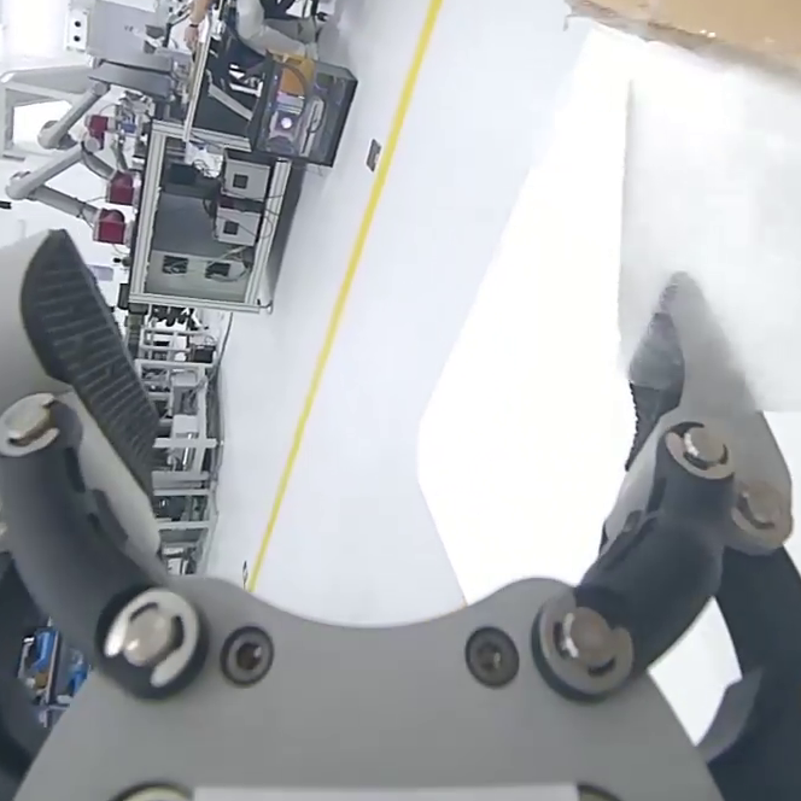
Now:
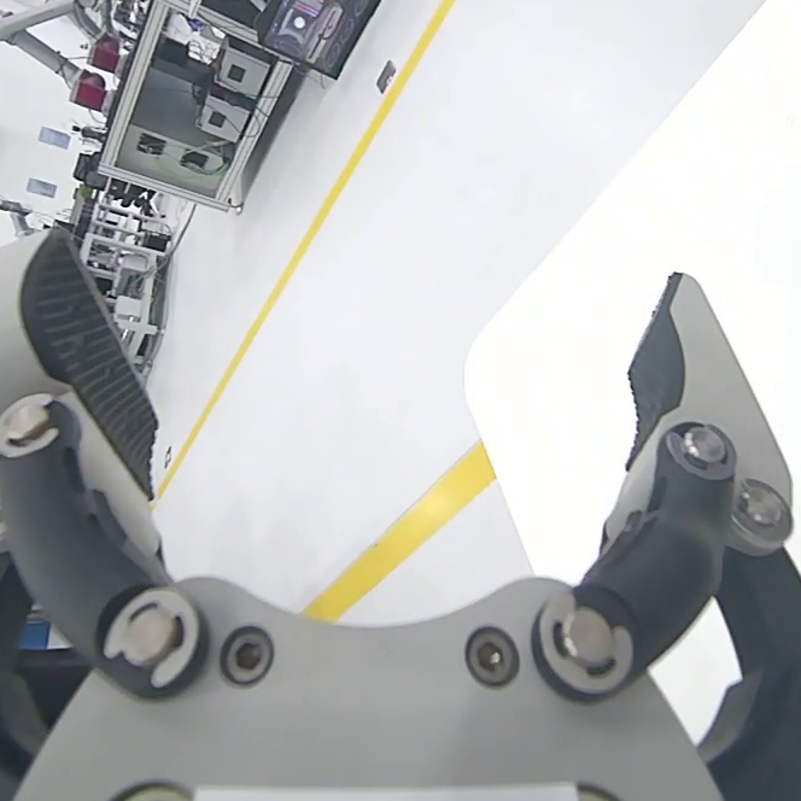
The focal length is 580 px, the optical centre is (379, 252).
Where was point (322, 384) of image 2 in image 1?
[370, 471]
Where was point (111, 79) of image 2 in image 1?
[129, 211]
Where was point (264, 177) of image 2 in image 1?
[286, 273]
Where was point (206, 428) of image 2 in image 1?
[275, 535]
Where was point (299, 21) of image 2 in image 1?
[286, 121]
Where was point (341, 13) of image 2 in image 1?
[324, 105]
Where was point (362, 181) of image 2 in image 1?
[370, 259]
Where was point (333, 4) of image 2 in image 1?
[314, 98]
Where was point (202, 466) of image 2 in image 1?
[275, 576]
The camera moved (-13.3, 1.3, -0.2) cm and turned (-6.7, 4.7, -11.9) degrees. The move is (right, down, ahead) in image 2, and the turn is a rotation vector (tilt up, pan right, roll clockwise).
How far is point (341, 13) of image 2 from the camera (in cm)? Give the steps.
Same point in image 1: (324, 105)
Lens distortion: small
With the camera's turn undone = (324, 105) rotated by (6.7, -4.7, 11.9) degrees = (313, 15)
Shift in x = 313 - 341 = -28 px
Pixels from centre = 313 - 379 = -66 px
Depth = (focal length * move right - pixels from centre * move ahead) / shift = (580 * (-13.3) - (-66) * (-0.2)) / (-28) = (-7714 - 13.2) / (-28) = -7727.2 / (-28) = 276.0 cm
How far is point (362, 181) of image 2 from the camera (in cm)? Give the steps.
Same point in image 1: (370, 259)
Lens distortion: small
With the camera's turn undone = (370, 259) rotated by (6.7, -4.7, 11.9) degrees = (328, 184)
Shift in x = 328 - 362 = -34 px
Pixels from centre = 328 - 379 = -51 px
Depth = (focal length * move right - pixels from centre * move ahead) / shift = (580 * (-13.3) - (-51) * (-0.2)) / (-34) = (-7714 - 10.2) / (-34) = -7724.2 / (-34) = 227.2 cm
